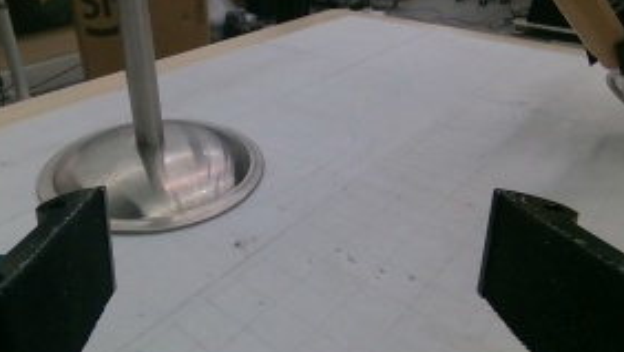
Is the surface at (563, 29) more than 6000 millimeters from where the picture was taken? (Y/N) N
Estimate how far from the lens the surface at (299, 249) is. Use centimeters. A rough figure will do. I'd say 26 centimeters.
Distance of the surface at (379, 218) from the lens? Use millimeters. It's roughly 287 millimeters from the lens.
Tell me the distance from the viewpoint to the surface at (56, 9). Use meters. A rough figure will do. Depth: 2.35 meters.
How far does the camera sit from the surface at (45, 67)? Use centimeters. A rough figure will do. The camera is 232 centimeters from the surface at (45, 67).
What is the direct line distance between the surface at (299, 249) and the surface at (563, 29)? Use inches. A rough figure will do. The distance is about 125 inches.
